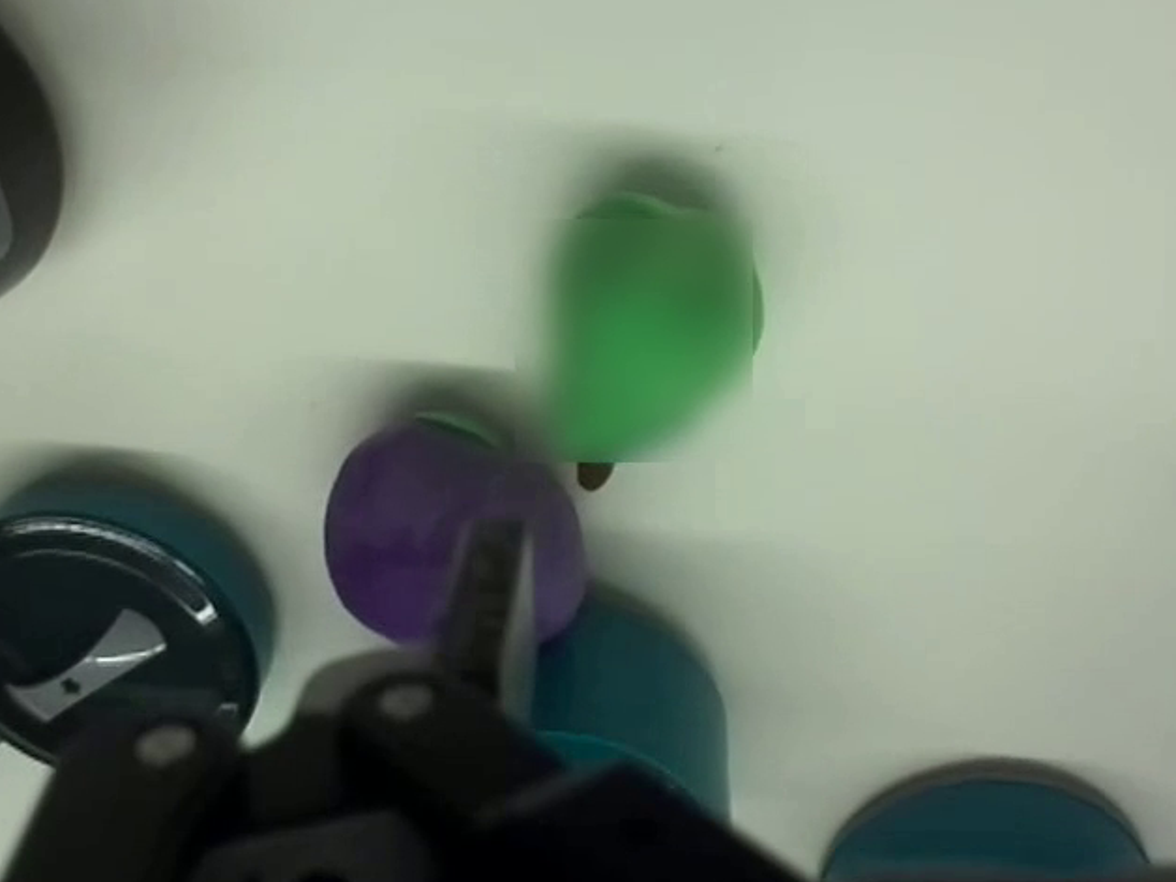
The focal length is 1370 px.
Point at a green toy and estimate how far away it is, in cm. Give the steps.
Position in the image: (654, 306)
Endpoints: (655, 444), (660, 199)
Size in the image = √((660 − 655)² + (444 − 199)²) = 245 px
True size ≈ 7.0 cm
Depth = focal length × true size / size in the image = 1370 × 7.0 / 245 = 39.1 cm
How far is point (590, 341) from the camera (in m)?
0.370
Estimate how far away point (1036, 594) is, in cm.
47.5
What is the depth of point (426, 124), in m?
0.410
